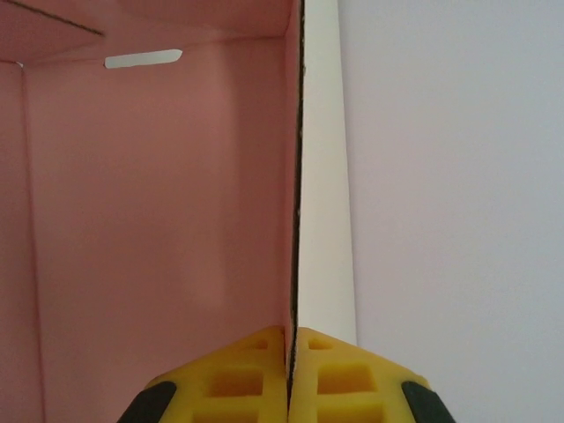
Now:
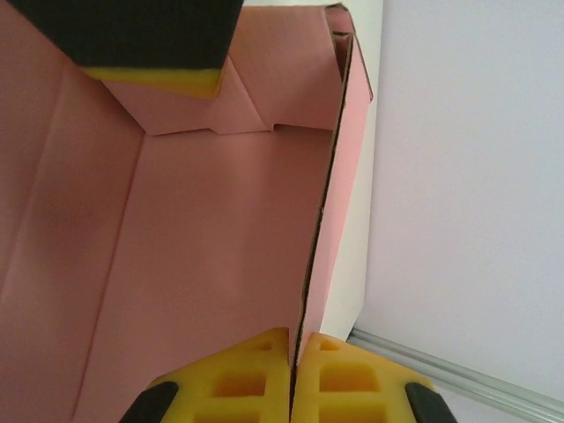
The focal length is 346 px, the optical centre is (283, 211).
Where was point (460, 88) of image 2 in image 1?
[425, 173]
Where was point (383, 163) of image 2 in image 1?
[363, 245]
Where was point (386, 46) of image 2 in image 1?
[353, 139]
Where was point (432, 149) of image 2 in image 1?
[408, 230]
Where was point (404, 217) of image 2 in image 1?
[389, 298]
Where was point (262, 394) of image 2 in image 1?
on the gripper
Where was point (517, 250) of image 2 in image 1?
[508, 327]
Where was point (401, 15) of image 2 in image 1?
[363, 112]
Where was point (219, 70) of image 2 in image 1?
moved
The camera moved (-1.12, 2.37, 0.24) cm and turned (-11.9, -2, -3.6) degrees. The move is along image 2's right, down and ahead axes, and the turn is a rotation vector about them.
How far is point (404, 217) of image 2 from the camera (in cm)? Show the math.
In image 1: (389, 298)
Lens distortion: small
Without the rotation = (389, 298) rotated by (11.9, 2, 3.6) degrees = (395, 232)
Parallax in y = 232 − 217 = 15 px
Pixels from centre = 232 − 211 = 21 px
Depth = (focal length × move down − pixels from centre × move ahead) / parallax = (346 × 2.37 − 21 × 0.24) / 15 = (820.02 − 5.04) / 15 = 814.98 / 15 = 54.3 cm
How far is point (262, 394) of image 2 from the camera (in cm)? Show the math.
In image 1: it moves with the camera, so can't triangulate
Depth ≈ 6.4 cm
